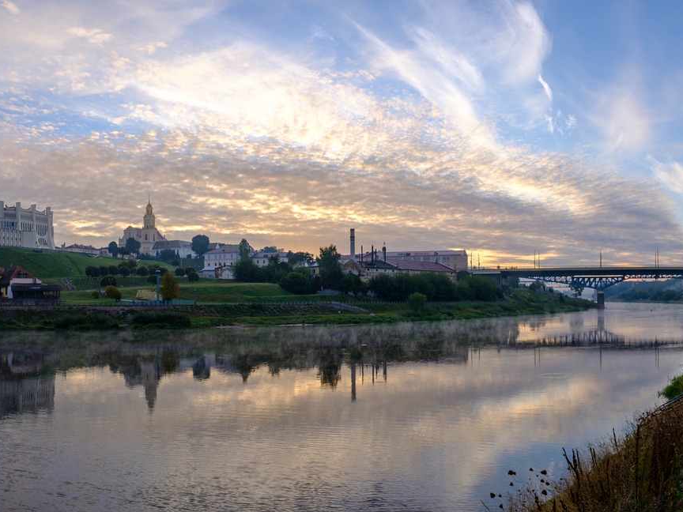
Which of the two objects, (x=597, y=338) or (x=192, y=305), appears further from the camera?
(x=192, y=305)

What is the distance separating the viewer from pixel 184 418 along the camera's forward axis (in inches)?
836

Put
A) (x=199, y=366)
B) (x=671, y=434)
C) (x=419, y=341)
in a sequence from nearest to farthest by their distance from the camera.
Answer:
1. (x=671, y=434)
2. (x=199, y=366)
3. (x=419, y=341)

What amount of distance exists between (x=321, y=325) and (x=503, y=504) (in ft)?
178

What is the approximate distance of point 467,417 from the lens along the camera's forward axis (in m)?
20.7

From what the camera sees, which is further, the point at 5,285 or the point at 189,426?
the point at 5,285

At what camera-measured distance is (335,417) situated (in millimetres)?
20963

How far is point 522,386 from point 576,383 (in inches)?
108

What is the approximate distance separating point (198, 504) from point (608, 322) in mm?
73462

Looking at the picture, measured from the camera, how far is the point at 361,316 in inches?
2914

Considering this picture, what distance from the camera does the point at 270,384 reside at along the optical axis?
28.4 meters

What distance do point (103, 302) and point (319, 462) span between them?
205 feet

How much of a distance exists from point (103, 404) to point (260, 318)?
1747 inches

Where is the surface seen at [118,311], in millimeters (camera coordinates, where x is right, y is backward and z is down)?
(-21467, -63664, 5375)

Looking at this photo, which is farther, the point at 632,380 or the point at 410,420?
the point at 632,380

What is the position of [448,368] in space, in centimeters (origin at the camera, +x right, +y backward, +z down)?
(542, -3303, 570)

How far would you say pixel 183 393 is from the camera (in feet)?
86.6

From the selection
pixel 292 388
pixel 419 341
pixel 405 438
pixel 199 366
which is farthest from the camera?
pixel 419 341

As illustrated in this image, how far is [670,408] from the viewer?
1599 centimetres

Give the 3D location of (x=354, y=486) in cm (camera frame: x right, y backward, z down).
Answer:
(28, -1393, 490)

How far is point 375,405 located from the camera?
75.7 feet

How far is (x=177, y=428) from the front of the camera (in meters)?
19.6

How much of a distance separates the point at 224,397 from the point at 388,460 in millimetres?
10861
